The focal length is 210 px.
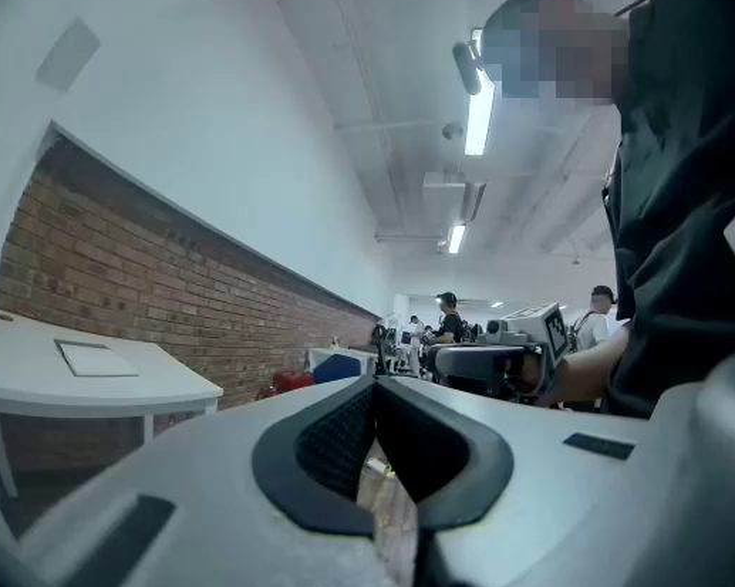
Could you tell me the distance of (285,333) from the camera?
189.4 cm

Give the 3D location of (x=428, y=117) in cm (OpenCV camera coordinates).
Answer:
(61.4, -175.8, 167.9)

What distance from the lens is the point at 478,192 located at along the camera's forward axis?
7.319 feet

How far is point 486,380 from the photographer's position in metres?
0.209

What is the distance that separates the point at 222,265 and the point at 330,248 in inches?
48.09

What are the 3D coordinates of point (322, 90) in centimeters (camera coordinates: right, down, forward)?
(-46.3, -196.1, 152.5)

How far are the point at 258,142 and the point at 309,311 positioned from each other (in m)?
1.636

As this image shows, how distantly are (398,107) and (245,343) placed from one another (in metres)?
2.497

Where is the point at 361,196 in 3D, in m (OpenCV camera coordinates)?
(-0.090, -1.447, 2.999)

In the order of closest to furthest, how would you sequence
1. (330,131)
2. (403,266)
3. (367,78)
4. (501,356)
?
1. (501,356)
2. (367,78)
3. (330,131)
4. (403,266)

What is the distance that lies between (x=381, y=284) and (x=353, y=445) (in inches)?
171.61

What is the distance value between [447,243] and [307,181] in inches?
114.50

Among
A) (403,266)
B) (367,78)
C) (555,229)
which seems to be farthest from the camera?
(403,266)

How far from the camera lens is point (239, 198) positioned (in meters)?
1.088

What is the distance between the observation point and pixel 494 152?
1.982 metres

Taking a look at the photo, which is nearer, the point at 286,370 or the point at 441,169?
the point at 286,370

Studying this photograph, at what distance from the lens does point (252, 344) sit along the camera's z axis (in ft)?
4.955

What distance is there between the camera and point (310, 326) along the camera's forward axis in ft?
7.532

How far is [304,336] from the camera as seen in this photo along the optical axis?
7.244ft

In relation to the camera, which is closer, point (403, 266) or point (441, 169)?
point (441, 169)

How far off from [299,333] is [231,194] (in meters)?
1.444

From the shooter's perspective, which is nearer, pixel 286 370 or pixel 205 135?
pixel 205 135

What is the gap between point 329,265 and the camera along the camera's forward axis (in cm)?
228.5
